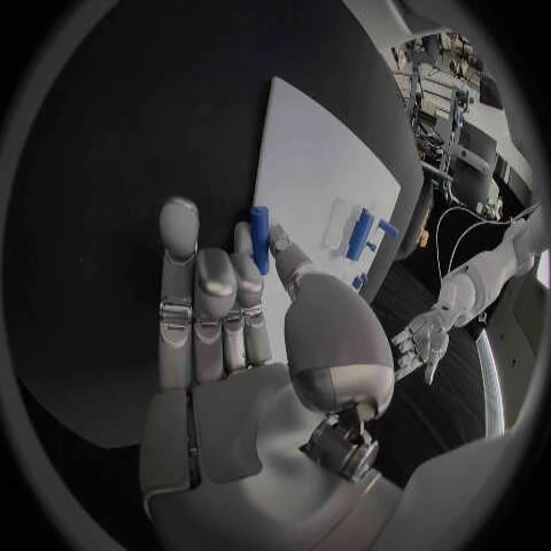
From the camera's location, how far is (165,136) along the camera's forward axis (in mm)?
68

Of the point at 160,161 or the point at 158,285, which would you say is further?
the point at 158,285

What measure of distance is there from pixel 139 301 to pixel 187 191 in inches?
3.53

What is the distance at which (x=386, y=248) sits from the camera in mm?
431

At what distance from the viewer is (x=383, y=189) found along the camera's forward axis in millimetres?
231

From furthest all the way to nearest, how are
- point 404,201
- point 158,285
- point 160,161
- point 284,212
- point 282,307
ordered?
1. point 404,201
2. point 282,307
3. point 284,212
4. point 158,285
5. point 160,161

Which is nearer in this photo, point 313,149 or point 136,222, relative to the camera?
point 136,222

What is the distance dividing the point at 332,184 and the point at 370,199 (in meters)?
0.11

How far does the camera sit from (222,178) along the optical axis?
10.2 cm

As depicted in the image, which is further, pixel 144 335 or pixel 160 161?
pixel 144 335

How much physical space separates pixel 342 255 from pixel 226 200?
204mm

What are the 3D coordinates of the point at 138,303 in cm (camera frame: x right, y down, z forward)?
(-11.9, 2.1, 10.8)

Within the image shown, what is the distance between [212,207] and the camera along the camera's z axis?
0.11 meters

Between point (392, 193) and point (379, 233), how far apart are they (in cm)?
8.1

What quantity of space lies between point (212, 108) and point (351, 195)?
18.5 cm

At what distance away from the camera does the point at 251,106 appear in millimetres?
85

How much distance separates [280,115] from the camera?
0.310 ft

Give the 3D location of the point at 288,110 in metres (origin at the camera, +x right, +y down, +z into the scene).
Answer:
(0.014, -0.104, 0.095)

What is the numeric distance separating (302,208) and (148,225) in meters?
0.14

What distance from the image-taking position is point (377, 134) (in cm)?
16.1

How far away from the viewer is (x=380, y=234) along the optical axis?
31.5 centimetres

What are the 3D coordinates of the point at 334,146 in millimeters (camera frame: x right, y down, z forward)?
(67, -109, 134)

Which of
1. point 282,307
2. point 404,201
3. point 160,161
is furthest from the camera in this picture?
point 404,201
